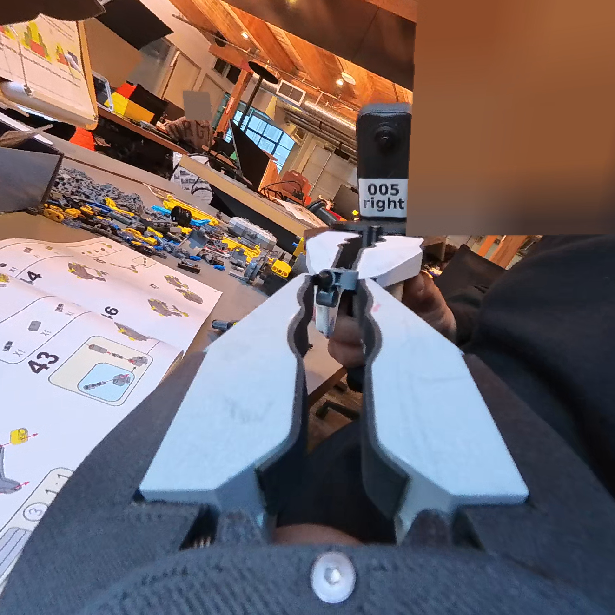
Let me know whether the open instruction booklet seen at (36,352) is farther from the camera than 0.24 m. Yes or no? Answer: No.
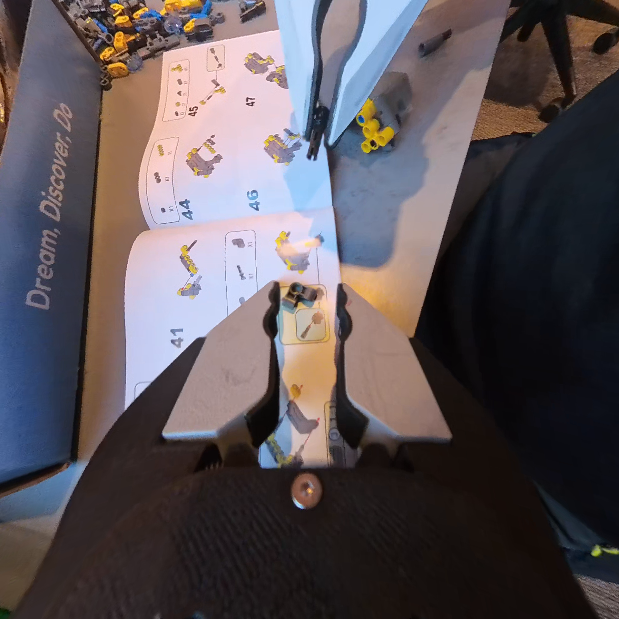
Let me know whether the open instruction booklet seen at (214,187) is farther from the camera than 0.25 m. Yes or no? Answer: No.
